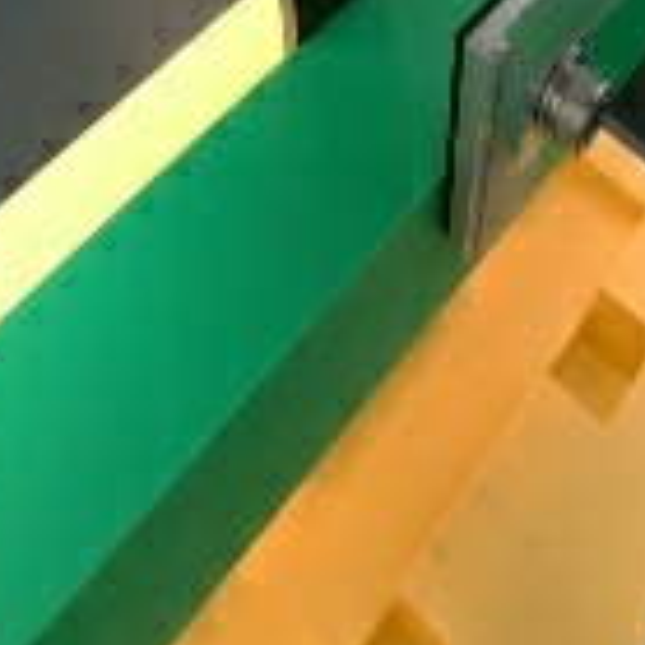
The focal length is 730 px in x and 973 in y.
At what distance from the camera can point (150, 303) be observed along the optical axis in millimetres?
116

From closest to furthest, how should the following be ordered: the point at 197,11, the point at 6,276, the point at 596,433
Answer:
1. the point at 596,433
2. the point at 6,276
3. the point at 197,11

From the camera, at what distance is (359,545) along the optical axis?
0.708 feet

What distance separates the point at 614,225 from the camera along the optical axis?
0.258 meters

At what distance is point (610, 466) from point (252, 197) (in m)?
0.136

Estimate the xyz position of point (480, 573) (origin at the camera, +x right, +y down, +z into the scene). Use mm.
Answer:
(43, 52, 198)

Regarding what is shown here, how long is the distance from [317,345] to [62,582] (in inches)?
1.78

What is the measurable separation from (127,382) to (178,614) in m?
0.032

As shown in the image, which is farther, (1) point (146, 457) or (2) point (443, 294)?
(2) point (443, 294)

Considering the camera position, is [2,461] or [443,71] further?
[443,71]

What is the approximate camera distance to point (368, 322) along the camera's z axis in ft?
0.420

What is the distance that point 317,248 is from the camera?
0.120 m

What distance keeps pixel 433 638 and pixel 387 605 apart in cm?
1.6

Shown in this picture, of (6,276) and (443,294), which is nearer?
(443,294)

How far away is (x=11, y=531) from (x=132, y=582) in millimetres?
17

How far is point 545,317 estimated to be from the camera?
0.244m

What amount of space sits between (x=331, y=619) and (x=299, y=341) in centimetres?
11.2

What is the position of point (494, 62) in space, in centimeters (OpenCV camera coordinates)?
(2.5, -2.8, 10.2)

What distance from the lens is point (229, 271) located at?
11.9cm

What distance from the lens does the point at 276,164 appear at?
0.128m

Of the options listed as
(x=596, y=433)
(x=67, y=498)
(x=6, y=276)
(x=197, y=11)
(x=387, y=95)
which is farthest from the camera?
(x=197, y=11)

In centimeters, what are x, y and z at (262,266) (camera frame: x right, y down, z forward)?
(-1.0, -0.7, 11.9)

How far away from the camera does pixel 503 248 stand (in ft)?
0.842
